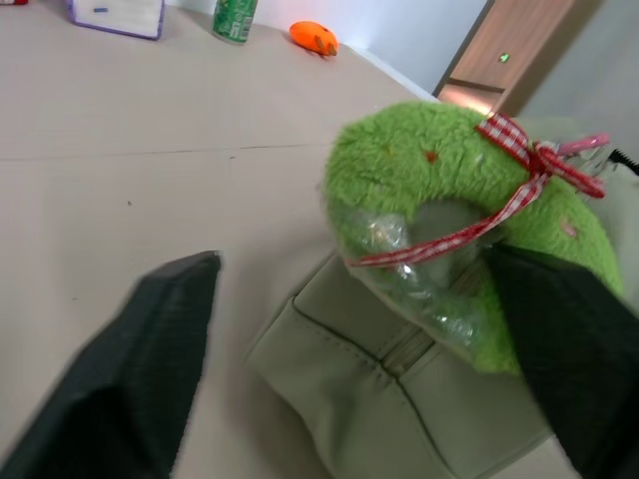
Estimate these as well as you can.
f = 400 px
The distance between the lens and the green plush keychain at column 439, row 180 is 10.1cm.
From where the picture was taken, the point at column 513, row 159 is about 10.0cm away.
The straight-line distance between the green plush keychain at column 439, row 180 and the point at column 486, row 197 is 1.3cm.
